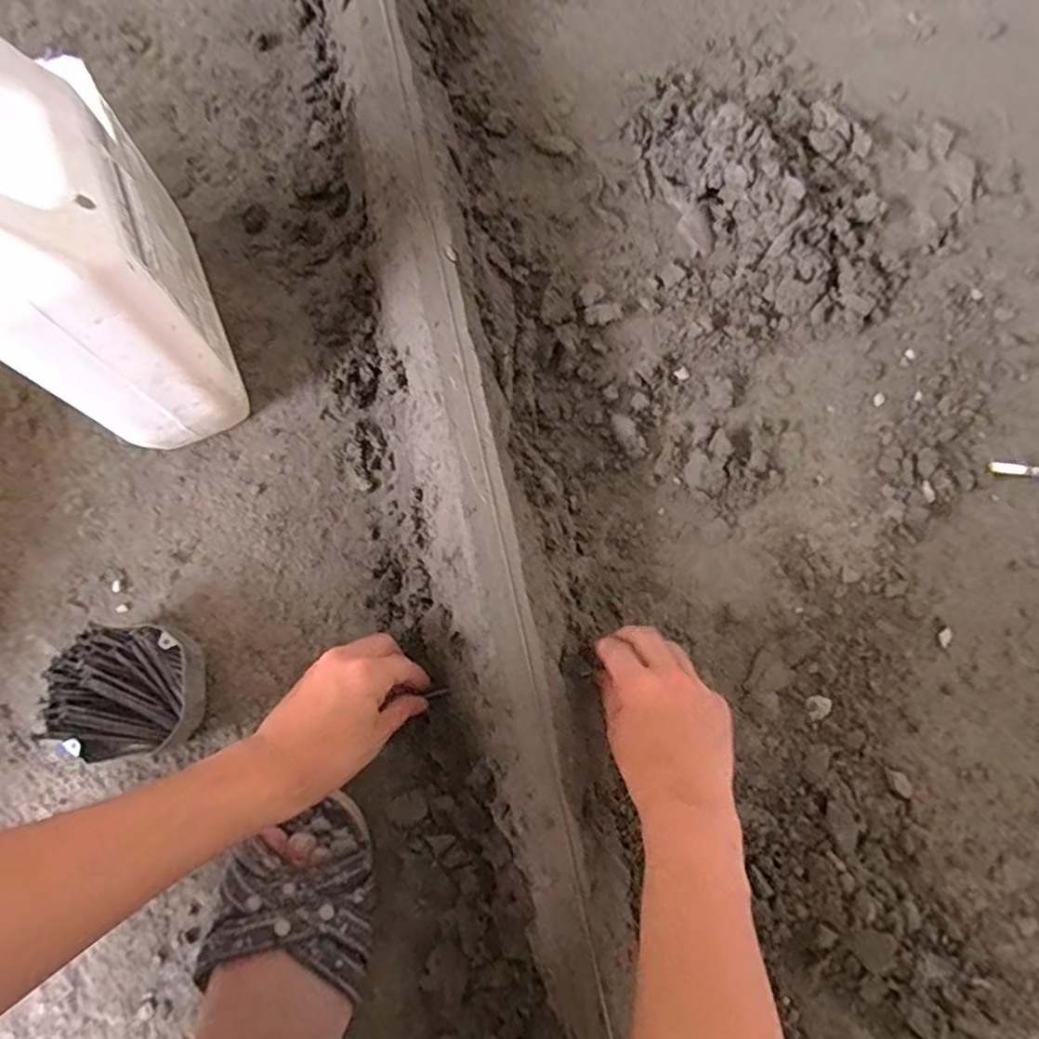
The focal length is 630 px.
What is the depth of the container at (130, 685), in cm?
46.2
